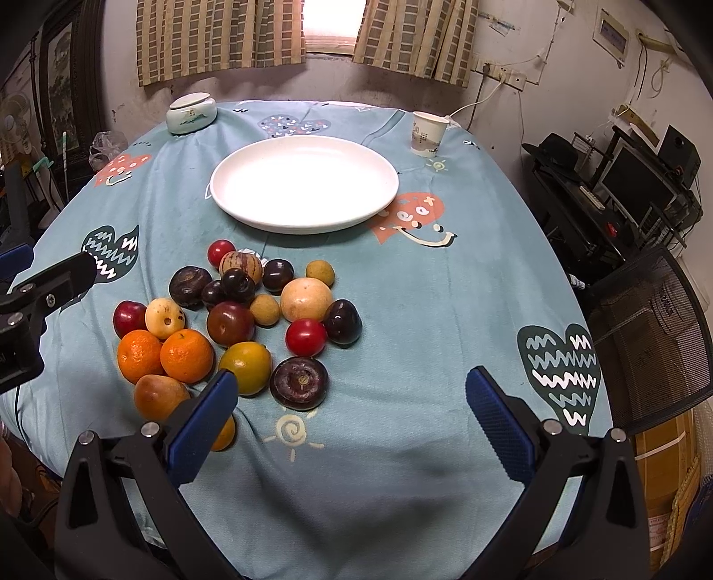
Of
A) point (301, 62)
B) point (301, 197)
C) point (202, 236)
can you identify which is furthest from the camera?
point (301, 62)

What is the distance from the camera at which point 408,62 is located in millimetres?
738

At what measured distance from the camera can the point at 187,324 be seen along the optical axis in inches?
8.60

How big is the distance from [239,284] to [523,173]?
151.9 centimetres

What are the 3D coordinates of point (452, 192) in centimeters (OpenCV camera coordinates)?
(15.9, -15.9, 40.0)

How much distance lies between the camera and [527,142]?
3.365 ft

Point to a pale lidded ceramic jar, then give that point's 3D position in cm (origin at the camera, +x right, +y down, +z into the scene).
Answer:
[192,113], at (-37.9, -42.0, 46.2)

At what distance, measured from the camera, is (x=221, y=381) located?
0.307 feet

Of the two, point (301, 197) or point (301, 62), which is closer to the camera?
point (301, 197)

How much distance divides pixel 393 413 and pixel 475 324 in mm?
124

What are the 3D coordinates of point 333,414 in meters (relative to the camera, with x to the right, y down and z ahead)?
(-0.014, 0.093, 0.193)

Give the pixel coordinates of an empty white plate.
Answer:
(304, 183)

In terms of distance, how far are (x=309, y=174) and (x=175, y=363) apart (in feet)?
1.061

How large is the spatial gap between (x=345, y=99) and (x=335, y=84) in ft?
0.297

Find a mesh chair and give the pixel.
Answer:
(646, 339)

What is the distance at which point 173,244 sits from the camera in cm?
27.9

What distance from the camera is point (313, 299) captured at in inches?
8.88

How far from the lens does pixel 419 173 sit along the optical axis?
430mm

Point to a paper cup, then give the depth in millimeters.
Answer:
(428, 133), 443 millimeters

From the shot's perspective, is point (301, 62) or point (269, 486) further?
point (301, 62)

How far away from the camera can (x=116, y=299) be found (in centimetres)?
22.1
